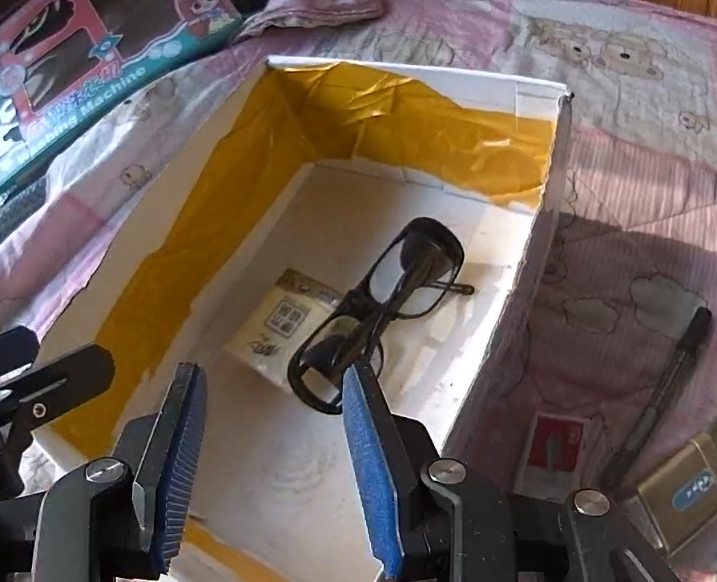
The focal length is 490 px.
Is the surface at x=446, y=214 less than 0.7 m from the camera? yes
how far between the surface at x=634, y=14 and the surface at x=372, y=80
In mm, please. around 378 mm
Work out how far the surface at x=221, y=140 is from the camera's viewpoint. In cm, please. around 33.3 cm
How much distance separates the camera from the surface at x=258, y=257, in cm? around 39.5 cm
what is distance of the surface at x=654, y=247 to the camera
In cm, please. around 31.9 cm
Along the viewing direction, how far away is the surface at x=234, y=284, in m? around 0.387 m
